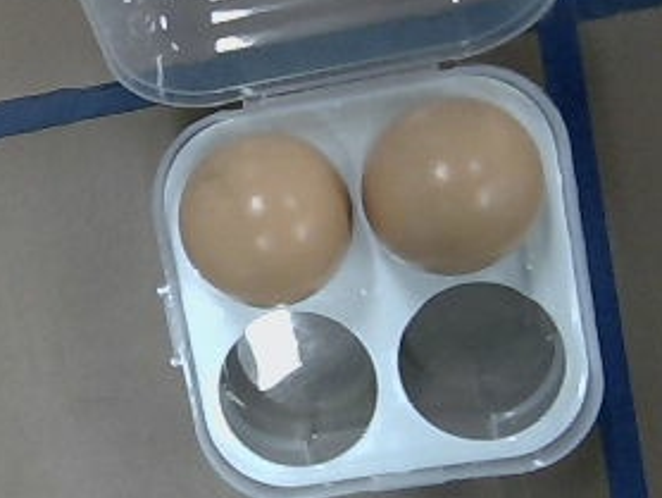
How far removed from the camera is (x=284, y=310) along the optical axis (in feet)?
0.915

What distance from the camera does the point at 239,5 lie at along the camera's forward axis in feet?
0.976

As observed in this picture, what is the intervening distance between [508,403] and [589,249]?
4.7 centimetres

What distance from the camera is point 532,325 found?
0.942 feet

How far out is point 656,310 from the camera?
0.309 meters

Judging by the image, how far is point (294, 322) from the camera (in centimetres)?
28.2

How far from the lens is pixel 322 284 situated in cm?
25.8

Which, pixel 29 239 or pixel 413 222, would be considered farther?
pixel 29 239

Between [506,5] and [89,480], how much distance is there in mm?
176

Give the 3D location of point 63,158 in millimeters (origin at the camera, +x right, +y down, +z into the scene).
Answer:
(-75, -26, 305)

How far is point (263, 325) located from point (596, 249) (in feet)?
0.307

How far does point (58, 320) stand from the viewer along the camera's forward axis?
312 mm

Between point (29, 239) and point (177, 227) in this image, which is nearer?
point (177, 227)

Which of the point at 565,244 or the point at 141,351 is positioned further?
the point at 141,351

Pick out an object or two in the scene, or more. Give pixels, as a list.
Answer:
- clear four-cup egg box [379,296]

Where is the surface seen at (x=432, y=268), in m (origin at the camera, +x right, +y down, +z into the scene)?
(0.022, 0.004, 0.253)

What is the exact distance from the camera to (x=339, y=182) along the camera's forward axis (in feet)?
0.849

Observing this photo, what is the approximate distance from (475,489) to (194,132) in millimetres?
131
